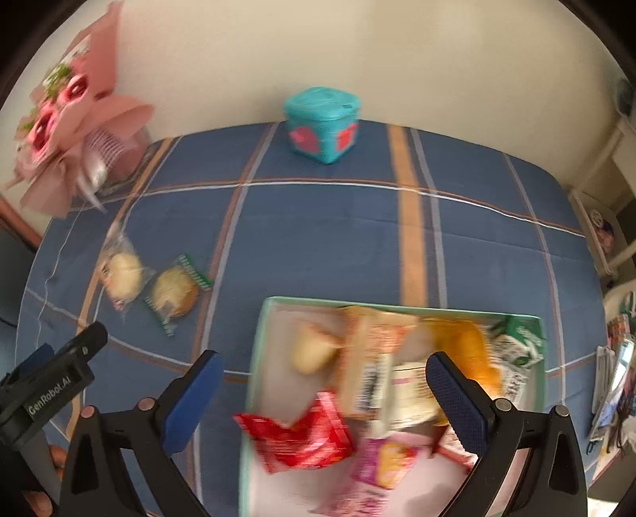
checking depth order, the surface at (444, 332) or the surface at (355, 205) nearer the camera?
The surface at (444, 332).
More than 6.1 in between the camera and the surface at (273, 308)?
Yes.
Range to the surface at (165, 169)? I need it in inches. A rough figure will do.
13 in.
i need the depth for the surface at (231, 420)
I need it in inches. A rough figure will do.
7 in.
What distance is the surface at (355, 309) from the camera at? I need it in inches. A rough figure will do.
8 in.
